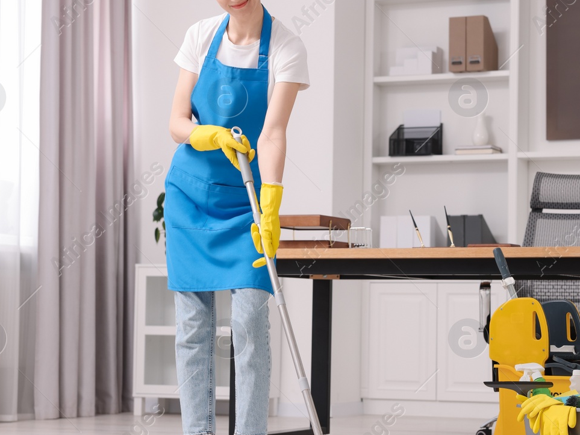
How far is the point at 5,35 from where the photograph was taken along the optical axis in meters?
4.41

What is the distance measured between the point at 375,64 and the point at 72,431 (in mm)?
2449

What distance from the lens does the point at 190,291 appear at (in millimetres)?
2553

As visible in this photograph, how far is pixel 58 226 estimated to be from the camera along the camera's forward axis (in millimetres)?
4530

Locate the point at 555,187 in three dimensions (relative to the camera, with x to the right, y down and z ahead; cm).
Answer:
(100, -11, 380)

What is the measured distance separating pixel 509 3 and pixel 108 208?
7.33 feet

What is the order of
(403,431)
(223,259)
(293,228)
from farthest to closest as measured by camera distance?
1. (403,431)
2. (293,228)
3. (223,259)

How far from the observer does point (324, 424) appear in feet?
12.1

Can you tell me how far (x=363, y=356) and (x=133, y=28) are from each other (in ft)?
6.69

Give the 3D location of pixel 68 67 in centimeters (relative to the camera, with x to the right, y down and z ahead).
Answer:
(-99, -67, 463)

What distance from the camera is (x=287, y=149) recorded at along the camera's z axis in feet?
16.6

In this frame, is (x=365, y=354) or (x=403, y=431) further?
(x=365, y=354)

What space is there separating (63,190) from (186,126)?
2.22m

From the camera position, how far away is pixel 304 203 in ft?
16.0

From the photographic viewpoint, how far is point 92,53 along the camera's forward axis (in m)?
4.82

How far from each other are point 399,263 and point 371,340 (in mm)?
2116

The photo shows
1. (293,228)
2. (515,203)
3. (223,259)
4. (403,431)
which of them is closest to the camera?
(223,259)

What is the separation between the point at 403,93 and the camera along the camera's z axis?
532 centimetres

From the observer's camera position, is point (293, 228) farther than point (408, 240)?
No

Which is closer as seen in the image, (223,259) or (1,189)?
(223,259)

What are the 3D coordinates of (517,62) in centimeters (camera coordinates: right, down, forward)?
(111, -75, 493)

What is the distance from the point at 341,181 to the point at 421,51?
81 cm

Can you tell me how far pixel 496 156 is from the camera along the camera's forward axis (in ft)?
16.2
